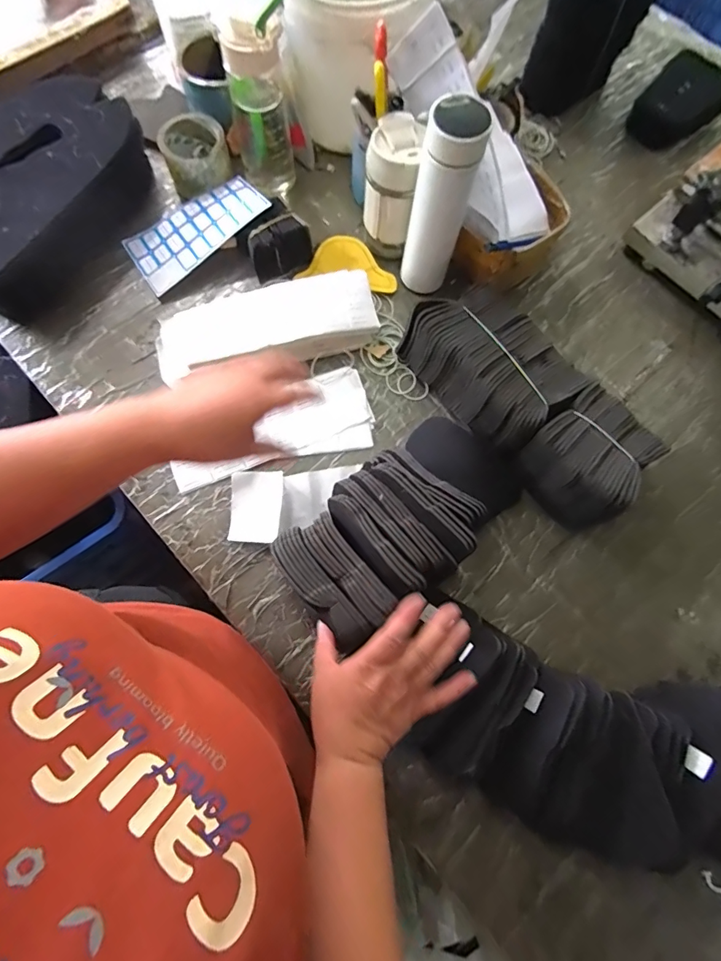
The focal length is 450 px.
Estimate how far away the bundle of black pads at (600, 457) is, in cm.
54.6
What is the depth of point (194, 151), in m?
0.633
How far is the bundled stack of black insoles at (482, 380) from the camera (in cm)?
57.6
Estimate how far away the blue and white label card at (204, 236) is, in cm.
64.9
